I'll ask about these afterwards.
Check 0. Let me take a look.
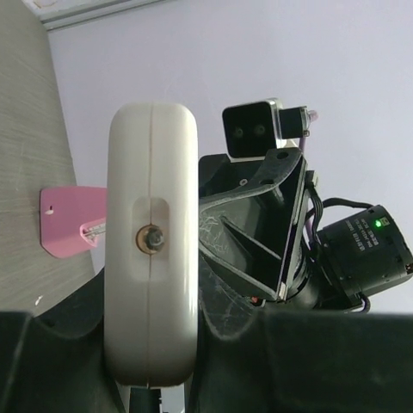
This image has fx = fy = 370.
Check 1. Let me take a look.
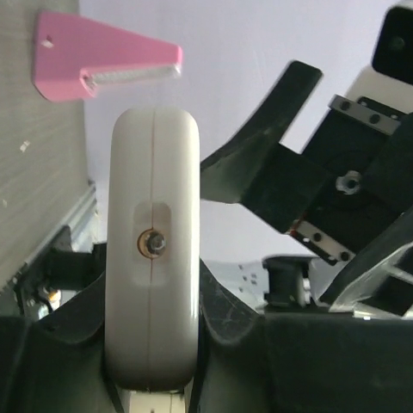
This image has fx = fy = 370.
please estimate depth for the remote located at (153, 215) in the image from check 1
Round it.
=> Approximately 7 centimeters.
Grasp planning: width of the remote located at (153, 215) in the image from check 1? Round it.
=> It's about 2 centimeters across.
